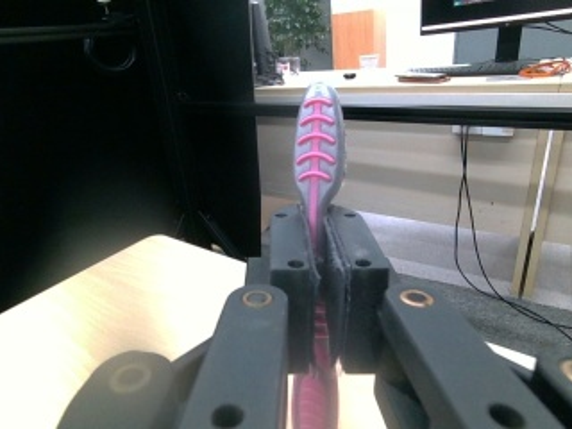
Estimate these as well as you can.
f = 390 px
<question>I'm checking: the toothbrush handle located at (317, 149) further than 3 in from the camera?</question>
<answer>Yes</answer>
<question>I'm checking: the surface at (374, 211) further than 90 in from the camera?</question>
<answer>No</answer>
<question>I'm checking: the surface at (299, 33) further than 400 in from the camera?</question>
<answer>No</answer>
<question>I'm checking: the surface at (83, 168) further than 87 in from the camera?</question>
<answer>No</answer>
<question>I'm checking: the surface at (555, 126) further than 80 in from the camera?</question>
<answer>No</answer>
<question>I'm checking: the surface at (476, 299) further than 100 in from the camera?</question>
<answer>No</answer>
